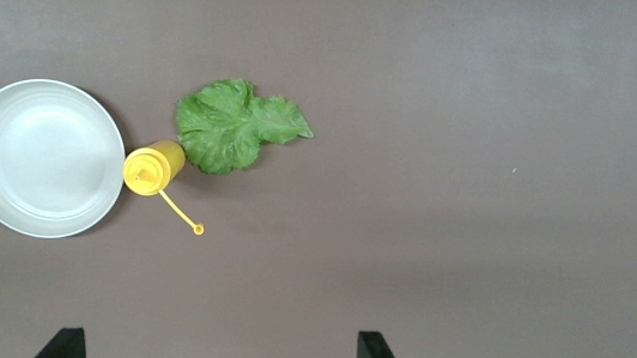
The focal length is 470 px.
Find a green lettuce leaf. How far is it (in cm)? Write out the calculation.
Location: (225, 122)
Edge pixels: (184, 146), (285, 99)
Apparent size = sqrt((285 - 184)^2 + (146 - 99)^2) = 111 px
Real size ≈ 14.1 cm
Depth = focal length * real size / apparent size = 470 * 14.1 / 111 = 59.7 cm
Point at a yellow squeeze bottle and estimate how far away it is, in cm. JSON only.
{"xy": [151, 165], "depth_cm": 44.9}
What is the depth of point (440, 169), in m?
0.610
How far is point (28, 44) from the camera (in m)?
0.573
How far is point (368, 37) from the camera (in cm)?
58.2
